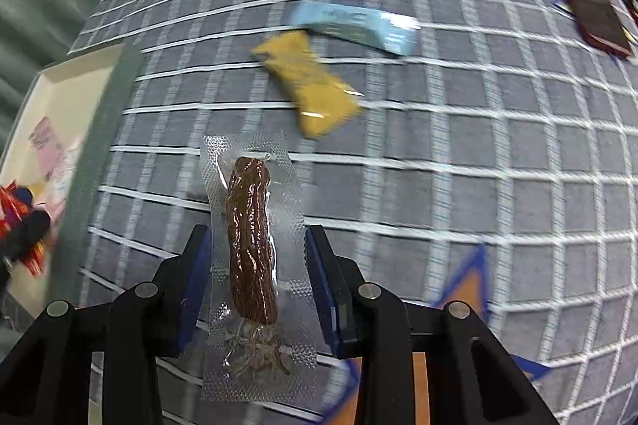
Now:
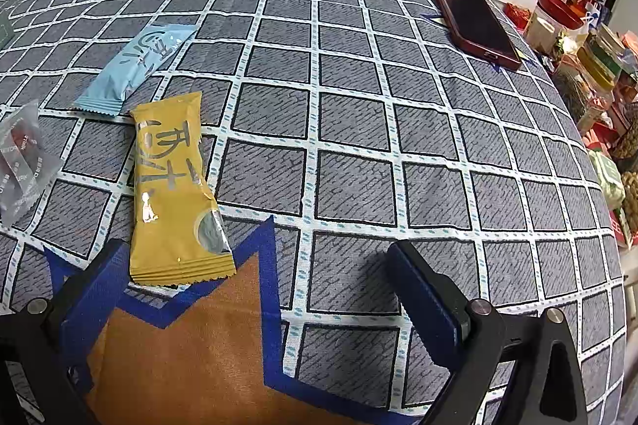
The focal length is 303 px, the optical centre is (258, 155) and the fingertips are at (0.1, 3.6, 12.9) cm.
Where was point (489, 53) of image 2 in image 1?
[609, 47]
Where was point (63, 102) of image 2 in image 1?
[271, 142]
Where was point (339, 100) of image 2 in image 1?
[518, 126]
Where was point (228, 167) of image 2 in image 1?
[455, 200]
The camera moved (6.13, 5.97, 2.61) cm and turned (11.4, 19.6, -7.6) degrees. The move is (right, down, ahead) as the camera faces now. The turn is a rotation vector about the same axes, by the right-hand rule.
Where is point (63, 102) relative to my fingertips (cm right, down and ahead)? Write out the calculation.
Match in image 1: (271, 142)
Lens distortion: too large to triangulate
Depth by eye: about 15.8 cm
Right of the camera: about -12.2 cm
Down from the camera: about -3.3 cm
Offset = (right, down, depth) - fingertips = (-12.2, -3.3, 15.8) - (0.1, 3.6, 12.9) = (-12.3, -6.9, 2.9) cm
Would closing now pinch that exact spot? no
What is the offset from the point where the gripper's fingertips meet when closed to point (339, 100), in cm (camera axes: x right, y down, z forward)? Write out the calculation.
Match in image 1: (518, 126)
Lens distortion: large, but it mostly cancels out here
Corrected for the turn = (518, 126) rotated by (-11.4, -19.6, 7.6) degrees = (374, 209)
Shift in y = 209 - 100 = 109 px
Pixels from centre = 209 - 155 = 54 px
Depth = (focal length * move down - pixels from centre * move ahead) / shift = (303 * 5.97 - 54 * 2.61) / 109 = (1808.91 - 140.94) / 109 = 1667.97 / 109 = 15.3 cm
Right of the camera = (x - centre x) * depth / focal length = (339 - 258) * 15.3 / 303 = 4.1 cm
Down from the camera = (y - centre y) * depth / focal length = (100 - 155) * 15.3 / 303 = -2.8 cm
Offset = (right, down, depth) - fingertips = (4.1, -2.8, 15.3) - (0.1, 3.6, 12.9) = (4.0, -6.4, 2.4) cm
Would closing now pinch that exact spot? no
